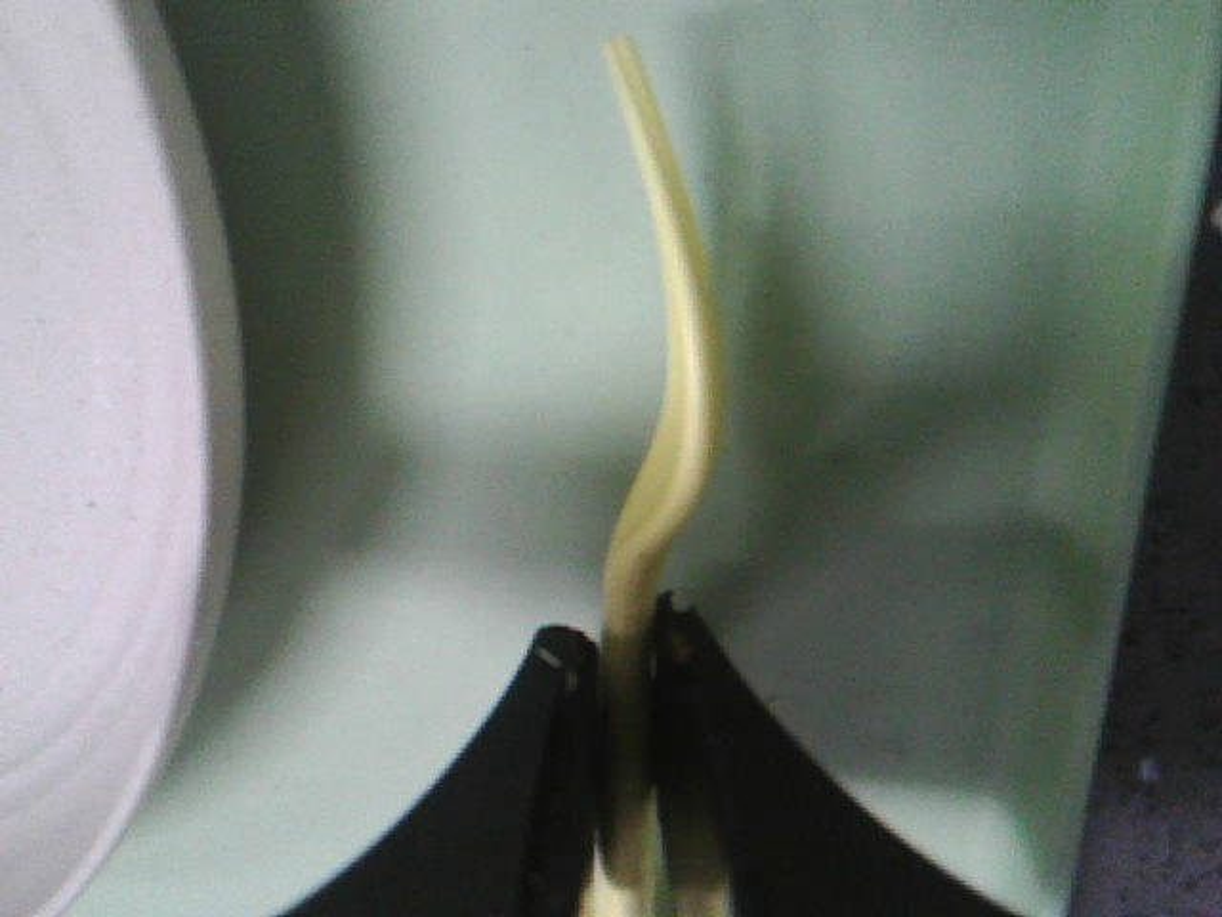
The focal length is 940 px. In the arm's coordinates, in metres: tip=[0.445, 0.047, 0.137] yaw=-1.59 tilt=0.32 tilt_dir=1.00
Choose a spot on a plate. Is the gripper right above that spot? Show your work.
Plate: at (944, 191)
Spot straight below the gripper: (629, 694)
Error right in the image ≈ 0.035 m
Error up in the image ≈ 0.060 m
Image right, in the arm's axes = (cos(yaw), sin(yaw)) = (cos(-1.59), sin(-1.59)) = (-0.019, -1.000)
Image up, in the arm's axes = (-sin(yaw), cos(yaw)) = (1.000, -0.019)
Move = error right × image right + error up × image up = 0.035 × (-0.019, -1.000) + 0.060 × (1.000, -0.019) = (0.059, -0.036) m
Goal = tip + move = (0.445, 0.047) + (0.059, -0.036) = (0.504, 0.011) m
Distance to move = √(0.059² + (-0.036)²) = 0.069 m
Lined up (within 0.02 m)? 0.069 ≥ 0.02, so no
